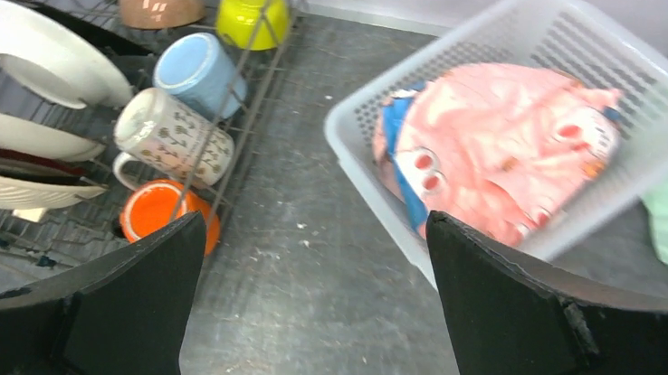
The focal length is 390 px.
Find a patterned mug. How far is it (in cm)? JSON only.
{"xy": [159, 131], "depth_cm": 43.6}
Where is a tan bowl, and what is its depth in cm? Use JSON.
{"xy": [159, 0], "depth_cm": 54.6}
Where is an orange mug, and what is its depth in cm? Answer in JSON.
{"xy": [149, 206], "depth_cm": 43.3}
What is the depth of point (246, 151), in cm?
58.9
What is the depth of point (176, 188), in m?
0.437
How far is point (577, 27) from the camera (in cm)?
47.3
